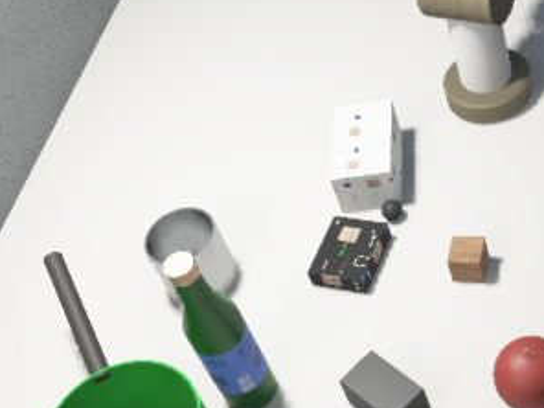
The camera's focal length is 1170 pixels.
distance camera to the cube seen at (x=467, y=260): 129 cm
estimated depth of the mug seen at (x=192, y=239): 144 cm
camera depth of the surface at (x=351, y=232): 138 cm
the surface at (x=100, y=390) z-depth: 128 cm
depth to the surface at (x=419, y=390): 119 cm
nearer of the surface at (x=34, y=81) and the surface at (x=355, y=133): The surface at (x=355, y=133)
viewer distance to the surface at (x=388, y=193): 140 cm
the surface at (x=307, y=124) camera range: 156 cm
